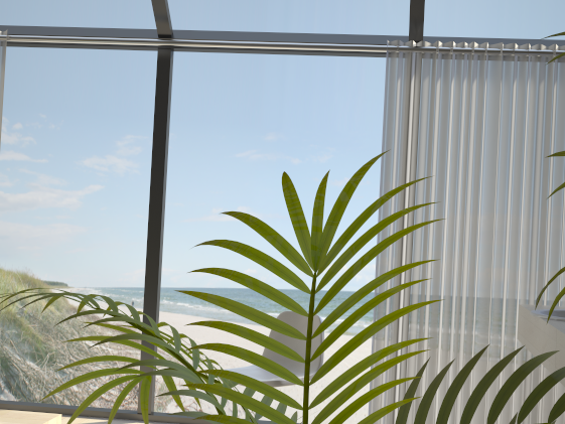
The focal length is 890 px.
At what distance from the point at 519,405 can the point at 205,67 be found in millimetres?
11447

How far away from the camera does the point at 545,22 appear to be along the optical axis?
47.1 ft

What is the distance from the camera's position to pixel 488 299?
178 inches

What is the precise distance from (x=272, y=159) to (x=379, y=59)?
2.47 m

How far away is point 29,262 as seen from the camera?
47.0 ft

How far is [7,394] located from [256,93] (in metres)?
6.33

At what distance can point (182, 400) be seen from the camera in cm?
1503

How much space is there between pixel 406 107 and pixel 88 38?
1760 mm

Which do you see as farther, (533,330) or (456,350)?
(456,350)

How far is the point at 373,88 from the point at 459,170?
10.7 meters

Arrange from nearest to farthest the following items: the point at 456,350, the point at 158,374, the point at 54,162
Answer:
the point at 158,374
the point at 456,350
the point at 54,162

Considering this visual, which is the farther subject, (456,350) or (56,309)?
(56,309)

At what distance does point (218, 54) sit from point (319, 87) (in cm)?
181

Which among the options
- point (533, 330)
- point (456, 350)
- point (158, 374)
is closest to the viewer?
point (158, 374)

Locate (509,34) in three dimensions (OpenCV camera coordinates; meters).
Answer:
(3.73, -2.91, 14.54)

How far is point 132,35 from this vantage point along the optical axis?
496 cm

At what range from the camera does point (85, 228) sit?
14.7 m

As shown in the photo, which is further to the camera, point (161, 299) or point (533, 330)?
point (161, 299)

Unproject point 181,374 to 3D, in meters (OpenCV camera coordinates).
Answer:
(-0.11, 0.18, 1.00)

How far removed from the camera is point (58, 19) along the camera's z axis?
14.5m

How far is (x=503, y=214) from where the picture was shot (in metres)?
4.53

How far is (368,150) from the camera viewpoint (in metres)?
15.0

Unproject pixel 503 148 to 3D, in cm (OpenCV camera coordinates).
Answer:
(114, -33, 456)
